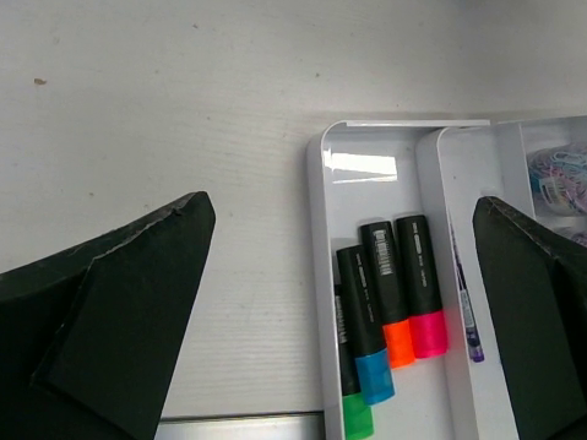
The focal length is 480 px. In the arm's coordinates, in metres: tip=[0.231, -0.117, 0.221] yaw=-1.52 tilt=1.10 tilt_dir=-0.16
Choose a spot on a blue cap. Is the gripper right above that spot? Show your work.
Blue cap: at (374, 373)
Going straight down, the gripper lands at: (243, 223)
Offset right in the picture ≈ 0.086 m
Offset up in the picture ≈ -0.100 m
Picture right, in the arm's axes = (cos(yaw), sin(yaw)) = (cos(-1.52), sin(-1.52)) = (0.051, -0.999)
Picture up, in the arm's axes = (-sin(yaw), cos(yaw)) = (0.999, 0.051)
Move = offset right × picture right + offset up × picture up = 0.086 × (0.051, -0.999) + (-0.100) × (0.999, 0.051) = (-0.096, -0.091) m
Target = tip + move = (0.231, -0.117) + (-0.096, -0.091) = (0.135, -0.208) m
Distance to move = √((-0.096)² + (-0.091)²) = 0.132 m
Lined up (within 0.02 m)? 0.132 ≥ 0.02, so no
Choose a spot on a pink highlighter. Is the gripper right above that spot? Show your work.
Pink highlighter: at (414, 248)
Going straight down, the gripper lands at: (243, 223)
Offset right in the picture ≈ 0.124 m
Offset up in the picture ≈ -0.017 m
Picture right, in the arm's axes = (cos(yaw), sin(yaw)) = (cos(-1.52), sin(-1.52)) = (0.051, -0.999)
Picture up, in the arm's axes = (-sin(yaw), cos(yaw)) = (0.999, 0.051)
Move = offset right × picture right + offset up × picture up = 0.124 × (0.051, -0.999) + (-0.017) × (0.999, 0.051) = (-0.011, -0.125) m
Target = tip + move = (0.231, -0.117) + (-0.011, -0.125) = (0.220, -0.242) m
Distance to move = √((-0.011)² + (-0.125)²) = 0.125 m
Lined up (within 0.02 m)? 0.125 ≥ 0.02, so no
